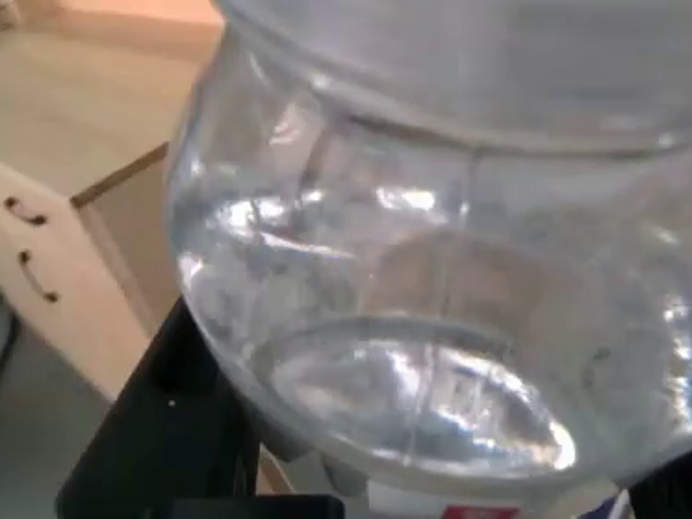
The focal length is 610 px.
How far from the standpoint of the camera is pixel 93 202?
77.7cm

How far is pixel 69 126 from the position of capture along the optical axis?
96.9cm

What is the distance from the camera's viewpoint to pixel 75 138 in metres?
0.921

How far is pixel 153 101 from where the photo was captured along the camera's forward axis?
993 mm

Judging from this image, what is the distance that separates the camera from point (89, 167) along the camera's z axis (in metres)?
0.821

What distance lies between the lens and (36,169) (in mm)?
855

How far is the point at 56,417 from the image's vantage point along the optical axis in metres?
1.770

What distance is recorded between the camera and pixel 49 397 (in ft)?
6.027

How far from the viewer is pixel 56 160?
0.865 metres

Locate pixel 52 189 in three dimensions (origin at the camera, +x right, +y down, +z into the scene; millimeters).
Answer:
(-384, -92, 796)
